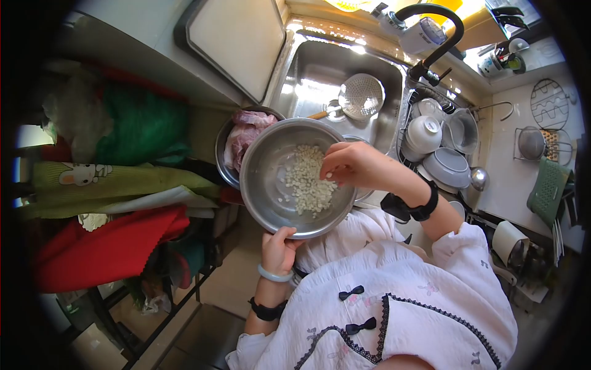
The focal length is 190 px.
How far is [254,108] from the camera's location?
0.455 meters

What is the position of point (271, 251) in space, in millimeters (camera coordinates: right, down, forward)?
(-54, 123, 314)

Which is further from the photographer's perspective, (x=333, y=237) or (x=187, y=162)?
(x=187, y=162)

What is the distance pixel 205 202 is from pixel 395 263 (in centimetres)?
55.7

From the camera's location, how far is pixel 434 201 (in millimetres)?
245

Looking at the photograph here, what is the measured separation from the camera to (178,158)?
43.6cm

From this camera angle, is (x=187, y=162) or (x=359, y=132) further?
(x=359, y=132)

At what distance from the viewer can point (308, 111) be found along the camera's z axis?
2.303ft

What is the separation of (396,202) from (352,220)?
0.469ft

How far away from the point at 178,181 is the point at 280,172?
0.863 ft

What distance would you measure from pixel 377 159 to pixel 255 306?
1.135 ft

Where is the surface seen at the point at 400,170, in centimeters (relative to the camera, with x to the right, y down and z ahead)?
(13.9, -1.7, 24.3)

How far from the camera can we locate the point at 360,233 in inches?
14.98

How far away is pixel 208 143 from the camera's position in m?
0.530

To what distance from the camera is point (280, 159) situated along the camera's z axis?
0.412 metres

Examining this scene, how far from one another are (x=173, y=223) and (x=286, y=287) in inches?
13.19

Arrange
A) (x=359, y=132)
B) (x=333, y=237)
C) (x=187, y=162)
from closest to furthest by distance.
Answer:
(x=333, y=237), (x=187, y=162), (x=359, y=132)

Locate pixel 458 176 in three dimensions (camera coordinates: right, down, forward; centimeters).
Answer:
(46.2, -1.6, 42.1)

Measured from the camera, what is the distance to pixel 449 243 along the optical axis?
234 mm

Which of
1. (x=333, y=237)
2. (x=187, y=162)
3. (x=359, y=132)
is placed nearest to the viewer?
(x=333, y=237)

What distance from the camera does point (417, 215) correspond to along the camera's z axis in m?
0.264

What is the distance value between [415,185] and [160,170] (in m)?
0.501
